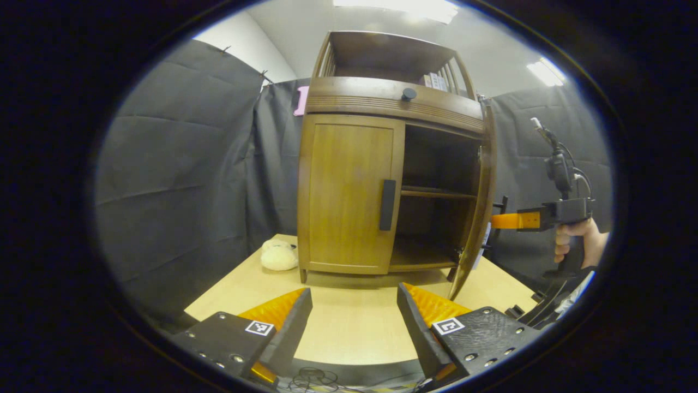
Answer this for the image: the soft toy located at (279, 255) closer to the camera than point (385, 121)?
no
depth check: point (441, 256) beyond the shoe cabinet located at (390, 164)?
yes
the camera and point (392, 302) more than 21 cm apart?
yes
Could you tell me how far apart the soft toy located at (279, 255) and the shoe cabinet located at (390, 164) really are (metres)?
0.572 m
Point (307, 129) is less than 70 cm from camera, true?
yes
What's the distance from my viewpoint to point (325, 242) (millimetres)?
510 mm
